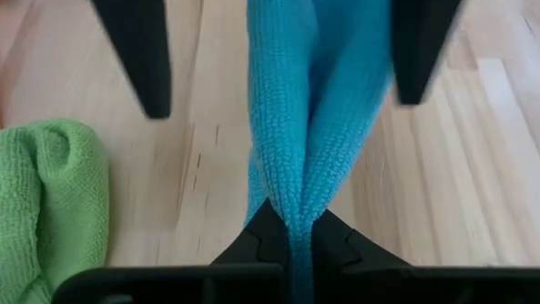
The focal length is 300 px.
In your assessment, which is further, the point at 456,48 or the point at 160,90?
the point at 456,48

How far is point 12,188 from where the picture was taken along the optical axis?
0.14 m

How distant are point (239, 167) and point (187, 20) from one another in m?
0.14

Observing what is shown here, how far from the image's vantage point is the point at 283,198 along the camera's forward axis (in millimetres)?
87

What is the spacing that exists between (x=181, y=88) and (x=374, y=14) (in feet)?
0.49

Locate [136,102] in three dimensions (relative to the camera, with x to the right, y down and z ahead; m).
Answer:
(-0.096, -0.035, 0.209)

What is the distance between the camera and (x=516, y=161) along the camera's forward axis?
0.21m

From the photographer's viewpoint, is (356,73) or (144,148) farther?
(144,148)

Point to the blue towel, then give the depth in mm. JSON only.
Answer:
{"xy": [292, 202], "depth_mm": 86}

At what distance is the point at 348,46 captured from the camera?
0.354 ft

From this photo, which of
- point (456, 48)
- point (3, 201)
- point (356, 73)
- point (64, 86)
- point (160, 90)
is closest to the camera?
point (160, 90)

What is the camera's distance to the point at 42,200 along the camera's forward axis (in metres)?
0.15

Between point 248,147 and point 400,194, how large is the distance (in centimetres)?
10.6

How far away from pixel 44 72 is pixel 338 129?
0.746 feet

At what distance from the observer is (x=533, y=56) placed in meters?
0.26

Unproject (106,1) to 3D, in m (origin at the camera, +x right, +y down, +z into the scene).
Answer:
(-0.039, -0.036, 0.070)

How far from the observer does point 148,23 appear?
7.4cm

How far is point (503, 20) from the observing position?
0.891ft
